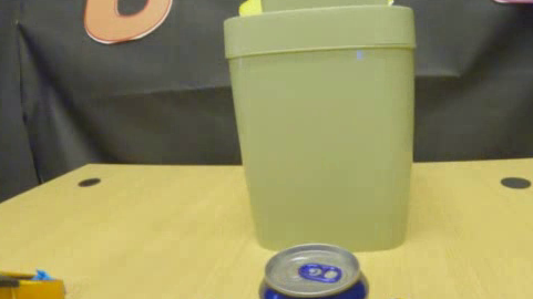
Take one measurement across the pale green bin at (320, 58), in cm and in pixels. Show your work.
Actual size ~ 18.5 cm
Opposite edges: (233, 87), (412, 87)
Apparent size = 412 - 233 = 179 px
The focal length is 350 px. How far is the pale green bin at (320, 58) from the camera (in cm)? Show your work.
Distance from the camera = focal length * actual size / apparent size = 350 * 18.5 / 179 = 36.2 cm
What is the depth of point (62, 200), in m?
0.596
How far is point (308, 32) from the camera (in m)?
0.327
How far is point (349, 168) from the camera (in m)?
0.375
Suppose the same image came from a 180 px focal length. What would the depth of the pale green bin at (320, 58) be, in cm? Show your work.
Distance from the camera = focal length * actual size / apparent size = 180 * 18.5 / 179 = 18.6 cm
